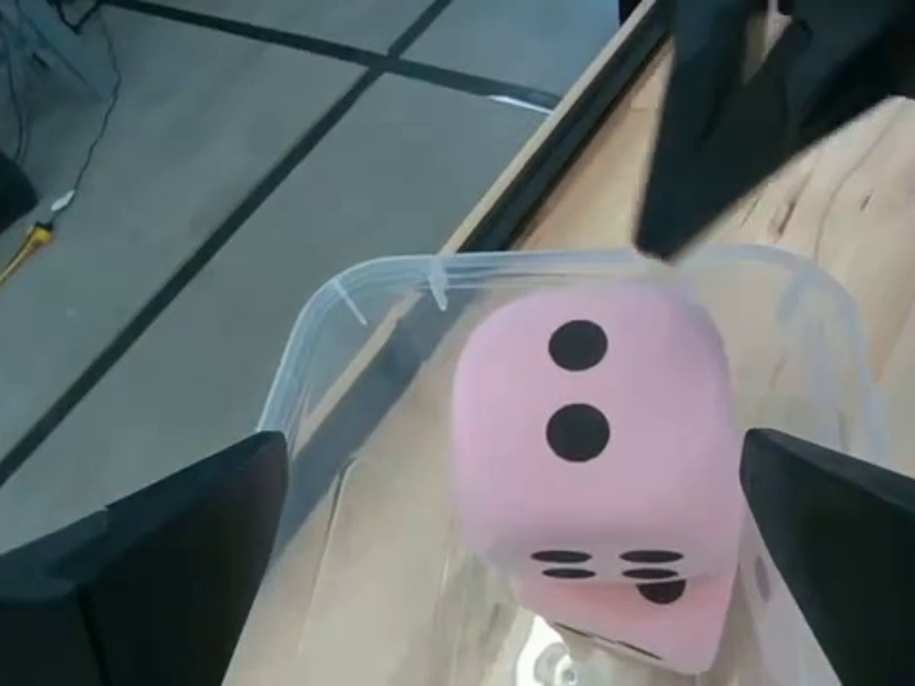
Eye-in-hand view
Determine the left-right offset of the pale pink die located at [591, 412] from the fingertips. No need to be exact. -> right: 1 inch
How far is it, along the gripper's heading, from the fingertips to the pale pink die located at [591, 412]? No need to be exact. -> 2 inches
